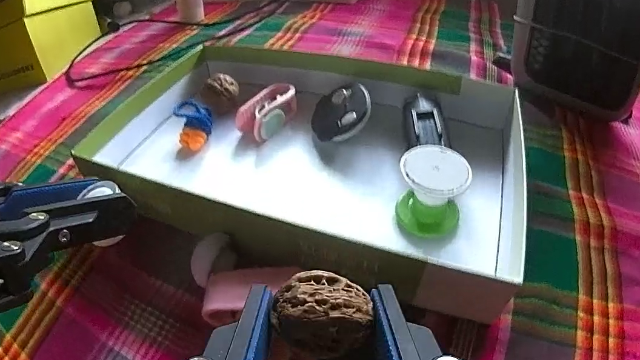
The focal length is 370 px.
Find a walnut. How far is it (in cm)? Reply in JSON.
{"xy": [321, 313], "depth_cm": 10.2}
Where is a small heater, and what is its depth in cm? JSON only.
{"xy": [587, 17], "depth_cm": 19.3}
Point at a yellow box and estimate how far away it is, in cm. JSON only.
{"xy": [15, 45], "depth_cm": 32.8}
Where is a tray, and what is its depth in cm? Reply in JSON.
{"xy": [294, 198], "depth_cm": 20.2}
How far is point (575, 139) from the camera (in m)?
0.23
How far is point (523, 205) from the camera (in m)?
0.14
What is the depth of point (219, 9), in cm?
46.0
